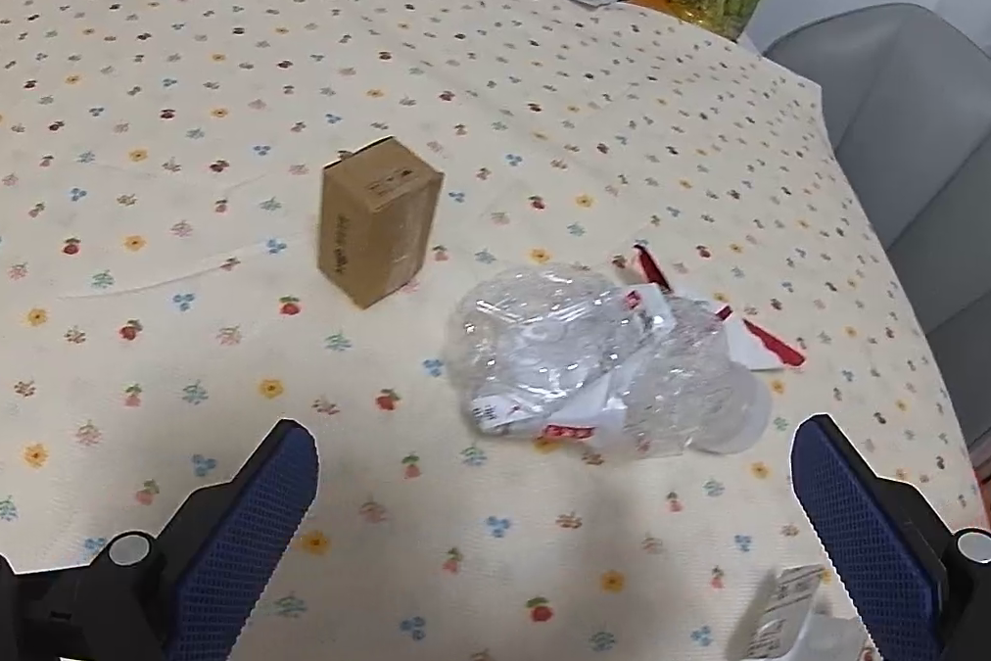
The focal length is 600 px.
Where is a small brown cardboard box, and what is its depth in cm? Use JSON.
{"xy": [376, 234], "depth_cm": 18.0}
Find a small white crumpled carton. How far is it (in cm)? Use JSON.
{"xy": [797, 637], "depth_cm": 16.0}
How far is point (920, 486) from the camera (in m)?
0.236
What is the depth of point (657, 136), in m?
0.364
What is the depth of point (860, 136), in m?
0.610
